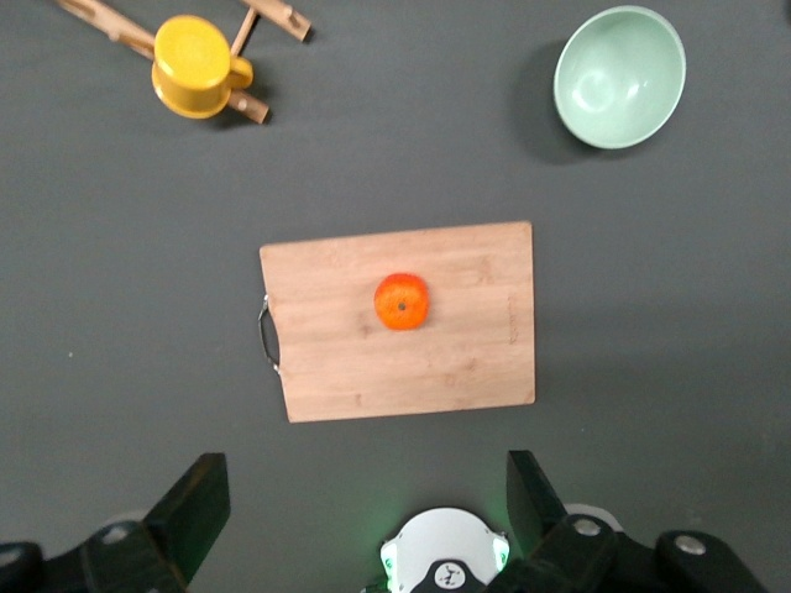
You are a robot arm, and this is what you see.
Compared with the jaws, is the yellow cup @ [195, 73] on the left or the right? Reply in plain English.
Left, as far as I can tell.
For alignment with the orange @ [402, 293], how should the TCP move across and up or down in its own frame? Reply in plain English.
Go 13 mm right and 38 mm up.
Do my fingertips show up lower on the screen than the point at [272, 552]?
No.
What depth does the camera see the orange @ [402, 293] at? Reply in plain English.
539 mm from the camera.
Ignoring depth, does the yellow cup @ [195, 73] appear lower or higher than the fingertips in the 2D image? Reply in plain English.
In the 2D image, the yellow cup @ [195, 73] appears higher than the fingertips.
